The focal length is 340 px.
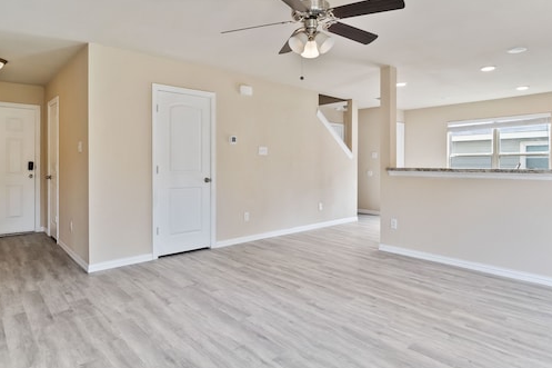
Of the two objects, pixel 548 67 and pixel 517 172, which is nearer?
pixel 517 172

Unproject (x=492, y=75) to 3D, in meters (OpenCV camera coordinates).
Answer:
(3.22, -1.63, 5.19)

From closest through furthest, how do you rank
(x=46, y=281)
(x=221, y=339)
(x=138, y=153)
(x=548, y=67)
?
1. (x=221, y=339)
2. (x=46, y=281)
3. (x=138, y=153)
4. (x=548, y=67)

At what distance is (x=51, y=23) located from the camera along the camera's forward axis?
3.03m

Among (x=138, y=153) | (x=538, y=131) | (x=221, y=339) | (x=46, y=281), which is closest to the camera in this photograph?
(x=221, y=339)

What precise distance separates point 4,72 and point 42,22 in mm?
2368

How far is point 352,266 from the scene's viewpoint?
402 cm

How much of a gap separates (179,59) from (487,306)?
4.13 meters

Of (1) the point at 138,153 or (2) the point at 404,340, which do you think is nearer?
(2) the point at 404,340

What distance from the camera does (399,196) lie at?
4.64m

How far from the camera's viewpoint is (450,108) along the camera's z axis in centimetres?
772

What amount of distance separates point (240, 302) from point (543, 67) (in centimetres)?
507

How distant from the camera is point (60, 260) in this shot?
4072 mm

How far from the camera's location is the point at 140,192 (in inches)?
158

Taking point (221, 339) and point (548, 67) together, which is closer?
point (221, 339)

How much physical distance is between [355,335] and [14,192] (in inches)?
226

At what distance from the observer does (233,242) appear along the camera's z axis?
4982 mm

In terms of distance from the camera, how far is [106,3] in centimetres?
268

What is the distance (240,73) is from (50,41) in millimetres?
2369

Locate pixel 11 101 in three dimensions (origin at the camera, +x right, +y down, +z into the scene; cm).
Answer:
(-425, -132, 529)

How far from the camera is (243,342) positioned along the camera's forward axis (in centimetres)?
228

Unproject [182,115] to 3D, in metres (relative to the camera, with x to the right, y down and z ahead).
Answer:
(-1.21, -0.89, 4.34)

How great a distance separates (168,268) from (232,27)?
2649 millimetres
